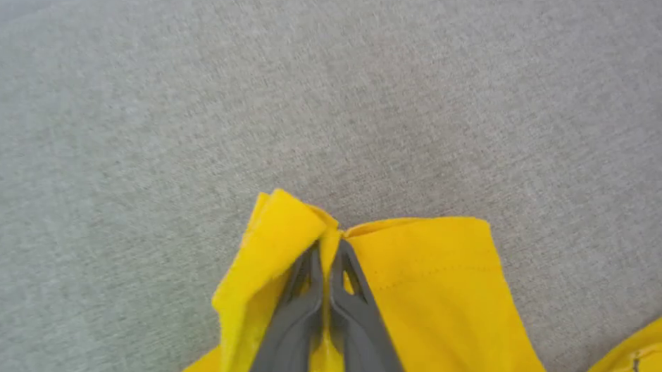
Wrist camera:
Depth to the spot at (539, 41), please. (Unit: mm) No need to be exact.
Answer: 162 millimetres
I'm trying to tell which is farther from the camera, the spot at (510, 151) or the spot at (618, 29).
Answer: The spot at (618, 29)
Between the spot at (53, 200) and the spot at (639, 32), what's closest to the camera?
Answer: The spot at (53, 200)
What distance separates the spot at (12, 310) from the camera? (Unit: mm) No need to be exact.
Answer: 112 millimetres
